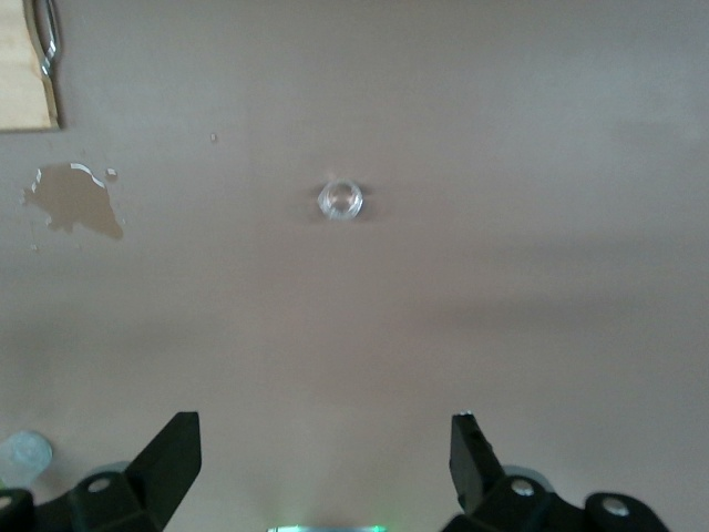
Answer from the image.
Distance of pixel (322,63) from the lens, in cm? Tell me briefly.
The camera is separated from pixel (322,63) by 52.2 cm.
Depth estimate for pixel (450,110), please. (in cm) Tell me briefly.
Seen from the camera, pixel (450,110) lies at a depth of 53.5 cm.
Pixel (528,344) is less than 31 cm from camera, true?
No
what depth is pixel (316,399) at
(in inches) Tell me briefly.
The distance between the lens and pixel (316,399) is 25.1 in.
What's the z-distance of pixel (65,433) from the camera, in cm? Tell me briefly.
In this image, the depth of pixel (65,433) is roughly 65.4 cm.
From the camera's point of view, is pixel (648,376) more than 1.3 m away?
No
